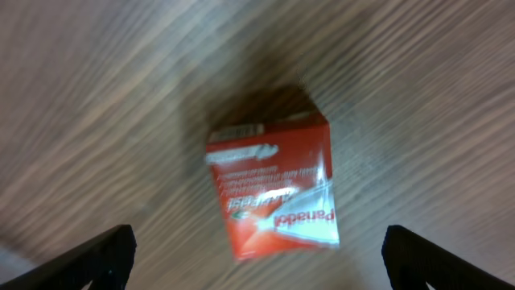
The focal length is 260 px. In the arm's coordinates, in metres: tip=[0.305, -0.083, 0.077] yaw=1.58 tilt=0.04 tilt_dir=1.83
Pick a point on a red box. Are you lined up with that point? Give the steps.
Red box: pixel (269, 158)
Going straight down, the gripper lands at: (252, 166)
Offset right in the image ≈ 0.009 m
Offset up in the image ≈ 0.005 m
Image right, in the arm's axes = (cos(yaw), sin(yaw)) = (cos(1.58), sin(1.58)) = (-0.009, 1.000)
Image up, in the arm's axes = (-sin(yaw), cos(yaw)) = (-1.000, -0.009)
Move = offset right × image right + offset up × image up = 0.009 × (-0.009, 1.000) + 0.005 × (-1.000, -0.009) = (-0.005, 0.009) m
New position = tip + move = (0.305, -0.083) + (-0.005, 0.009) = (0.300, -0.074) m
Length of the move = √((-0.005)² + 0.009²) = 0.010 m
Lined up (within 0.02 m)? 0.010 < 0.02, so yes
